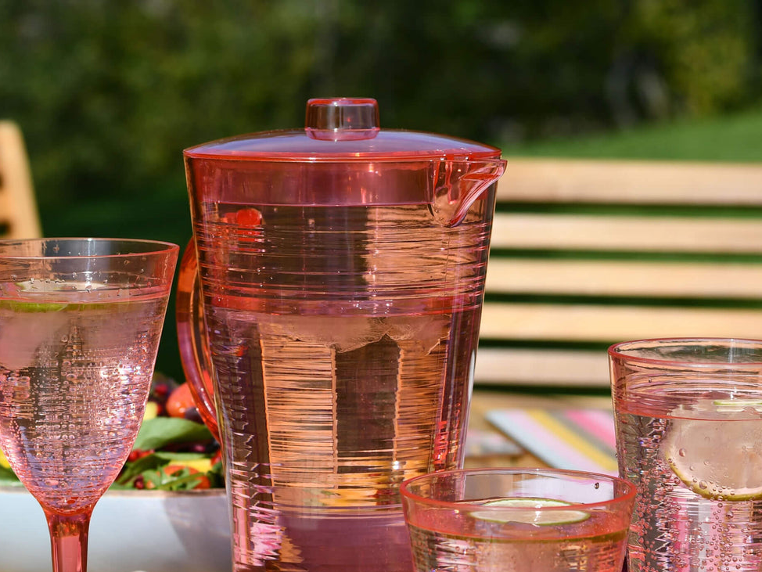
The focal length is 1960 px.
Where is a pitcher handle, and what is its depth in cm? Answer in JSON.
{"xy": [195, 336], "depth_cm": 86.6}
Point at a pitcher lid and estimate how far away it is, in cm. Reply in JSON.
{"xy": [341, 138], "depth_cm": 81.5}
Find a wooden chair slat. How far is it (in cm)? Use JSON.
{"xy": [632, 323], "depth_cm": 179.6}
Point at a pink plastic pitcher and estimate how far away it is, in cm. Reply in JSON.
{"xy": [333, 386], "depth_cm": 80.1}
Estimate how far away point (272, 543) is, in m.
0.822
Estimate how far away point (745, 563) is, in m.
0.765
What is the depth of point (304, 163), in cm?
78.6
